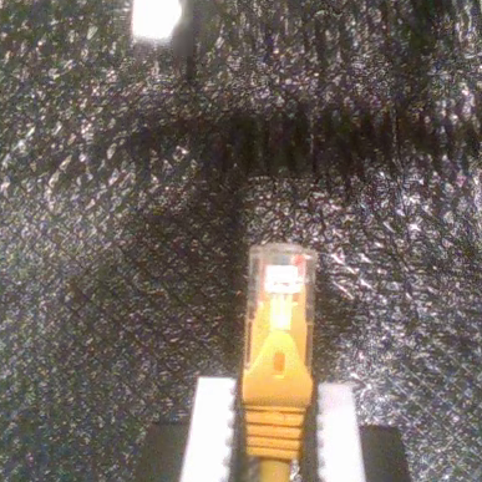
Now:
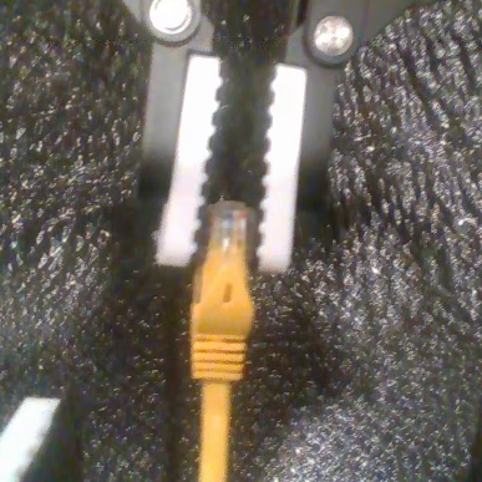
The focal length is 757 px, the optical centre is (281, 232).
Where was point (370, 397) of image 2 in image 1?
[465, 348]
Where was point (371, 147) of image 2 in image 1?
out of view
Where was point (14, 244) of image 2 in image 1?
[83, 157]
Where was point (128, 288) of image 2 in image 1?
[205, 212]
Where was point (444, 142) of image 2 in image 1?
out of view
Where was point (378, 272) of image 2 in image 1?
out of view
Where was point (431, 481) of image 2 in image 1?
out of view
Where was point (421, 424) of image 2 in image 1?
out of view
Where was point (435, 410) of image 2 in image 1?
out of view
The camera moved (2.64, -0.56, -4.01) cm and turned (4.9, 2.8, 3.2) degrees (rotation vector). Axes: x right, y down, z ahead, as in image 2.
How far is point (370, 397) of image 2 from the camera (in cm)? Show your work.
In image 1: (465, 348)
Lens distortion: small
With the camera's turn undone = (465, 348) rotated by (-4.9, -2.8, -3.2) degrees = (437, 404)
Parallax in x = 437 − 370 = 67 px
Pixels from centre = 437 − 281 = 156 px
Depth = (focal length × move right − pixels from centre × move ahead) ÷ parallax = (757 × 2.64 − 156 × (-4.01)) ÷ 67 = (1998.48 − (-625.56)) ÷ 67 = 2624.04 ÷ 67 = 39.2 cm
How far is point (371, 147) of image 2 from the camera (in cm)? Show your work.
In image 1: out of view, so can't triangulate
Depth ≈ 41.6 cm
